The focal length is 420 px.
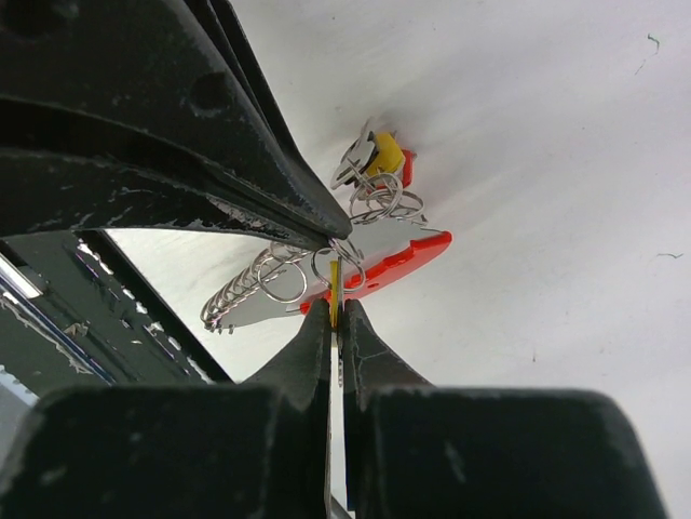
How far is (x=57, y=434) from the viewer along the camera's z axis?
0.032 metres

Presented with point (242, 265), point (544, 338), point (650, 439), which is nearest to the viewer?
point (242, 265)

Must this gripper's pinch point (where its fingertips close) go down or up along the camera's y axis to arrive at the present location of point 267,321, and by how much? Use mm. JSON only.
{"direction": "down", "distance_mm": 23}

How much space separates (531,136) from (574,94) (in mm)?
28

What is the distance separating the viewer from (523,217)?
0.251m

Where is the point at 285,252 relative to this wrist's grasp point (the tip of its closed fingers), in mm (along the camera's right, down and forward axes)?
(-27, -21, 55)

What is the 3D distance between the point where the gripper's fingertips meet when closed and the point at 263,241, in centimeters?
11.5

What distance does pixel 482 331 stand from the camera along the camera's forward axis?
294 millimetres

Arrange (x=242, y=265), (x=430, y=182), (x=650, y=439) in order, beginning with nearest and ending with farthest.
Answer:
(x=430, y=182), (x=242, y=265), (x=650, y=439)

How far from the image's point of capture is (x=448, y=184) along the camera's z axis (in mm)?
238

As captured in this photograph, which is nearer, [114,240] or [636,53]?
[636,53]

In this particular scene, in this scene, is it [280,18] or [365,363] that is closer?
[365,363]

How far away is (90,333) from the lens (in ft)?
0.909

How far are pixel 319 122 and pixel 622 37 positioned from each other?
15.5cm

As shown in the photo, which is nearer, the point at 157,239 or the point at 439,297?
the point at 157,239

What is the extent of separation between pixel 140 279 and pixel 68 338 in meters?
0.071

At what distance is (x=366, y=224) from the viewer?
0.628 ft

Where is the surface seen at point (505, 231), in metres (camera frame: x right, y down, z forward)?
(0.097, -0.018, 0.255)

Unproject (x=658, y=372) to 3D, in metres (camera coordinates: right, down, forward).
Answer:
(0.243, 0.087, 0.324)

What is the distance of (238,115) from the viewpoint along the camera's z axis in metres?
0.074

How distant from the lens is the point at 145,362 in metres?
0.292

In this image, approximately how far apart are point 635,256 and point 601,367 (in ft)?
0.318

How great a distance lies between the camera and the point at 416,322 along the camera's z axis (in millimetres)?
287

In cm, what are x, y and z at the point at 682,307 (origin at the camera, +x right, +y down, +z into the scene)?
(23.7, 3.3, 29.2)

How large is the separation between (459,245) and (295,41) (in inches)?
5.74

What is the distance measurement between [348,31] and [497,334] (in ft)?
0.707

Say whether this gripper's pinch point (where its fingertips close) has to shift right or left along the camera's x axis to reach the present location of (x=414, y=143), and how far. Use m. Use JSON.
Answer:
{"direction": "right", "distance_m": 0.039}
